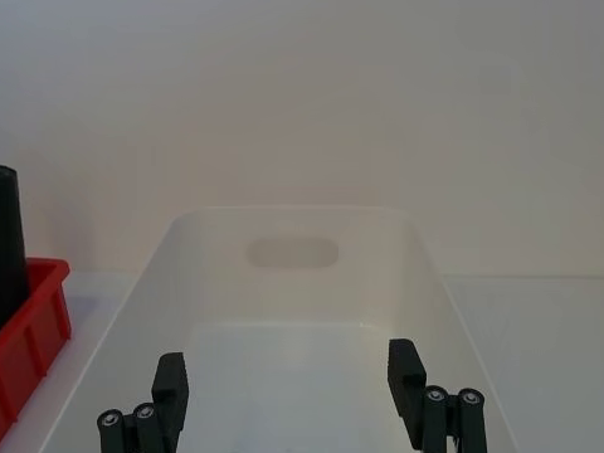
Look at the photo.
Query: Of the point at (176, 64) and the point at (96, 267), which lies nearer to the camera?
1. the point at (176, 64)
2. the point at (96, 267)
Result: 1.
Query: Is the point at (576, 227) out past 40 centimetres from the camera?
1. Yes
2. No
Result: 1.
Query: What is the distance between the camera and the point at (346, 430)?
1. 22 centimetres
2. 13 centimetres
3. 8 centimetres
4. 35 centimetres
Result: 4.
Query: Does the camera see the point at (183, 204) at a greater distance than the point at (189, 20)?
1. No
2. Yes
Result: 2.
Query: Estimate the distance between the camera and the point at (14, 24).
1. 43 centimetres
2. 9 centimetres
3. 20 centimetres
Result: 1.
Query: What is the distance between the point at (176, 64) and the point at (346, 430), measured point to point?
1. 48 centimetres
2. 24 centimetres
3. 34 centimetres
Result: 3.
